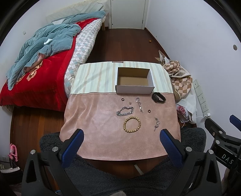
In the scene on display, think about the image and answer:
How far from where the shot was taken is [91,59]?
3.936 ft

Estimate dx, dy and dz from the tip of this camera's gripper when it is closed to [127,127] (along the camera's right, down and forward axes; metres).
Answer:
(0.028, 0.074, 0.253)

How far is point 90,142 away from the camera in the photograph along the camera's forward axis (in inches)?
13.83

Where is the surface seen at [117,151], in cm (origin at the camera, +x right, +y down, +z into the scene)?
(-1.6, 20.1, 33.9)

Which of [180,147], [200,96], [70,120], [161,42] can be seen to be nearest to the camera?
[180,147]

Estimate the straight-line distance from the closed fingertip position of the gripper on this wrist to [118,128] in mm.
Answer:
263

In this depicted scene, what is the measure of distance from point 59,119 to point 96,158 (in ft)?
2.481

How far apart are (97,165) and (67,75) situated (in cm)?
74.3

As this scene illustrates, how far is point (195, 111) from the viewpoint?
26.02 inches

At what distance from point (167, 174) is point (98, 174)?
26.0 centimetres

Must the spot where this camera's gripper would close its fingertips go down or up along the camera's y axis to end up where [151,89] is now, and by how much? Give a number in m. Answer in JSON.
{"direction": "up", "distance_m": 0.096}

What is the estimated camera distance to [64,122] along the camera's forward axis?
0.390 metres

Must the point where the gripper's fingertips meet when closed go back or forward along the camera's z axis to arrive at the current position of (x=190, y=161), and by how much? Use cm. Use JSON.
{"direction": "back", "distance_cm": 8.3}

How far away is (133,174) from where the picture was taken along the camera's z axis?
62.0 centimetres

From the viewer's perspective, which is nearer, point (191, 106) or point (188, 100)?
point (191, 106)

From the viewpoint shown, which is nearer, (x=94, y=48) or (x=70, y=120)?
(x=70, y=120)

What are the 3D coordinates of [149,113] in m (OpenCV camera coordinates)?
(0.132, 0.050, 0.414)

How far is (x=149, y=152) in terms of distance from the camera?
338 millimetres

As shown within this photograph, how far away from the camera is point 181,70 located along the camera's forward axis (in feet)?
2.747

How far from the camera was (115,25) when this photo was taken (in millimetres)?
1713

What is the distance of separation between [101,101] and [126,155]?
26.9cm

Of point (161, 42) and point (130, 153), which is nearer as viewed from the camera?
point (130, 153)

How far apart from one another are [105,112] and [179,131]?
388mm

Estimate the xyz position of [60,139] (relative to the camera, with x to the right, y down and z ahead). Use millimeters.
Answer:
(-281, 172, 337)

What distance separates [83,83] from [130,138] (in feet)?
1.236

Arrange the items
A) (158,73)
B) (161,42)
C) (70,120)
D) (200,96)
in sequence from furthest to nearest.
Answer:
(161,42) → (200,96) → (158,73) → (70,120)

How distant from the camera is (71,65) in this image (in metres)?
0.504
